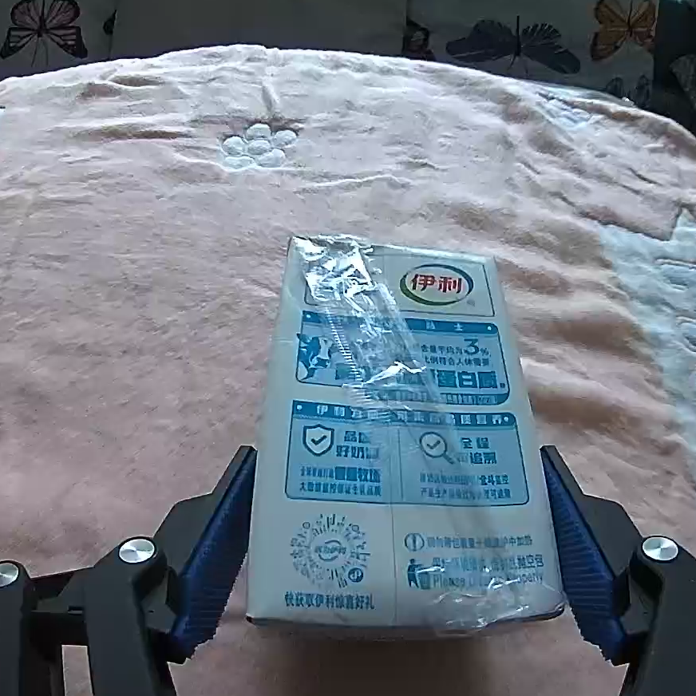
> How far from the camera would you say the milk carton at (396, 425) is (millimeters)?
111 mm
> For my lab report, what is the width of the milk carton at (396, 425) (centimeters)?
6.5 cm
